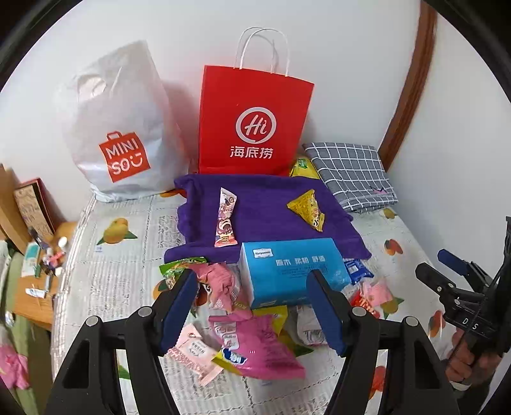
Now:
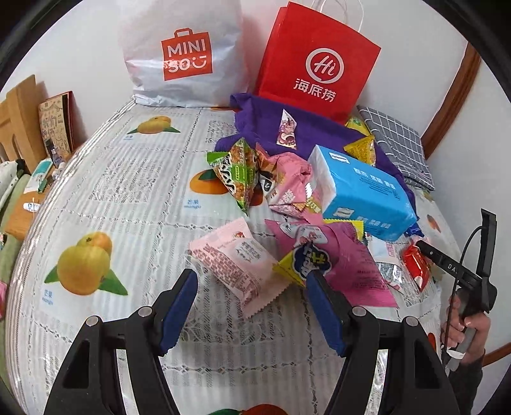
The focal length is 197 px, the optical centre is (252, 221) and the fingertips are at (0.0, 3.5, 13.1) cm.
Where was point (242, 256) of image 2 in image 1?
[193, 353]
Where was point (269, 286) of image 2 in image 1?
[212, 369]
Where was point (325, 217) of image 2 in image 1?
[253, 308]
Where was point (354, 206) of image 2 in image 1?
[276, 297]
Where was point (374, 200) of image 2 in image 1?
[296, 286]
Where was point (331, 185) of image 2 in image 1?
[251, 289]
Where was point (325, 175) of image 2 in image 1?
[247, 279]
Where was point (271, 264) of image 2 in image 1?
[212, 355]
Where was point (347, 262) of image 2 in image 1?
[254, 357]
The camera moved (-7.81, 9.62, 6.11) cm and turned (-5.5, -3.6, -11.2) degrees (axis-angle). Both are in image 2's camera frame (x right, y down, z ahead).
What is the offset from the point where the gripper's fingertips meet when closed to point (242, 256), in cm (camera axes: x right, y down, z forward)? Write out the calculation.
Match in image 1: (193, 353)
Lens distortion: too large to triangulate
Estimated depth ≈ 14.7 cm
Right of the camera = (x - centre x) × depth / focal length = (242 - 252) × 14.7 / 197 = -0.7 cm
Down from the camera = (y - centre y) × depth / focal length = (256 - 221) × 14.7 / 197 = 2.6 cm
From the fingertips = (right, down, depth) - fingertips = (-0.7, 2.6, 14.7) - (0.0, 3.5, 13.1) = (-0.7, -0.9, 1.6) cm
Between the fingers? no
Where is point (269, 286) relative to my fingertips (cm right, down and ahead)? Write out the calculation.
Match in image 1: (212, 369)
Lens distortion: too large to triangulate
Estimated depth ≈ 13.8 cm
Right of the camera ≈ 1.2 cm
Down from the camera ≈ 4.8 cm
From the fingertips = (right, down, depth) - fingertips = (1.2, 4.8, 13.8) - (0.0, 3.5, 13.1) = (1.2, 1.3, 0.7) cm
Between the fingers? maybe
